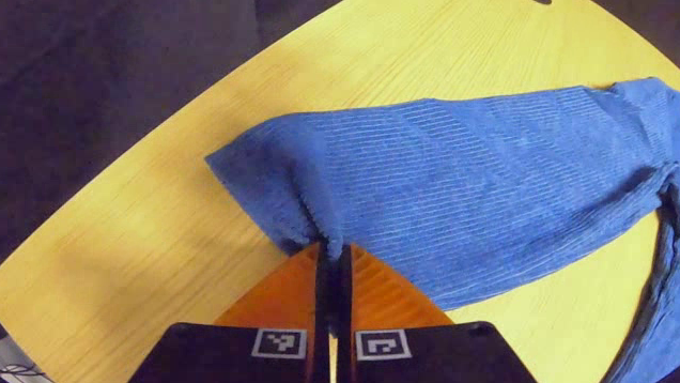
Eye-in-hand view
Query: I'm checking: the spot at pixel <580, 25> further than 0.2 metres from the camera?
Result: yes
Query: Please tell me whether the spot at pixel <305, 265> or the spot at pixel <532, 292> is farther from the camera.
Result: spot at pixel <532, 292>
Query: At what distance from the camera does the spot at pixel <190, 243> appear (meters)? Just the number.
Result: 0.168
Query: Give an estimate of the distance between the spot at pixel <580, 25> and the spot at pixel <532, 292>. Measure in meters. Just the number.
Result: 0.372
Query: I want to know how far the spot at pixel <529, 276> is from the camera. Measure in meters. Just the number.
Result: 0.169
